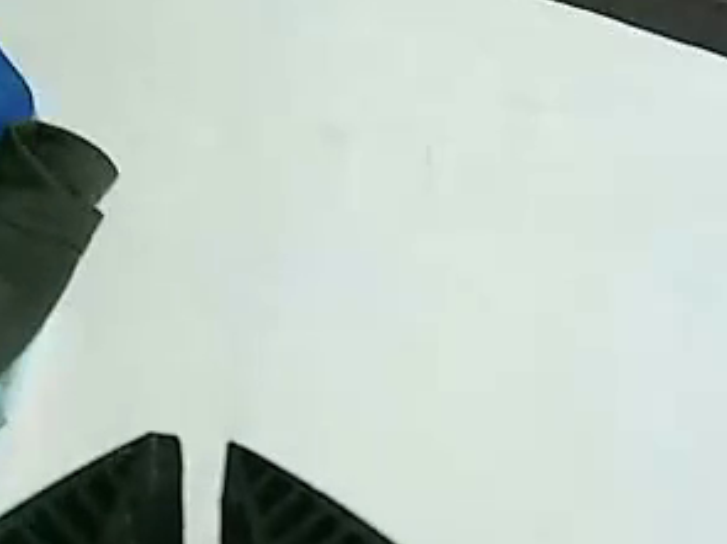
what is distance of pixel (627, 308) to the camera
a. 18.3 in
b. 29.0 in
a
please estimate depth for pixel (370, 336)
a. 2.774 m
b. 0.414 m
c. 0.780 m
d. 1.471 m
b
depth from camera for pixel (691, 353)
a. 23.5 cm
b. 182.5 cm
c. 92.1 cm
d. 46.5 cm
d
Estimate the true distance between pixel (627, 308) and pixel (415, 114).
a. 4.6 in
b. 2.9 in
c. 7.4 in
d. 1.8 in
a
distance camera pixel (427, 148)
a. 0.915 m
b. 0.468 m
b
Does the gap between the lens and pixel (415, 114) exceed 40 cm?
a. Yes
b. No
a
